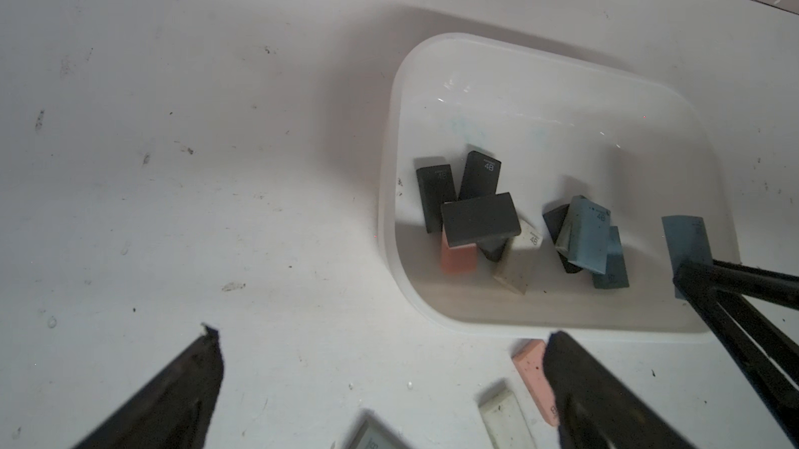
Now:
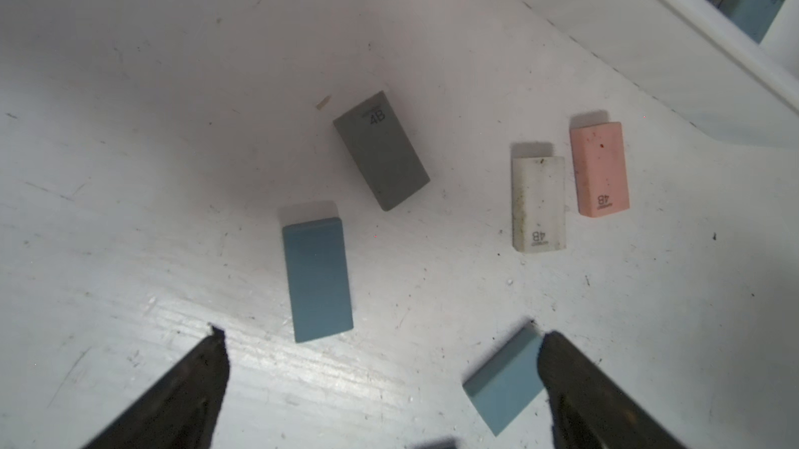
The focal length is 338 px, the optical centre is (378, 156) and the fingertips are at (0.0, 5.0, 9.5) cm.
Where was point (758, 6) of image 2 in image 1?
[593, 230]
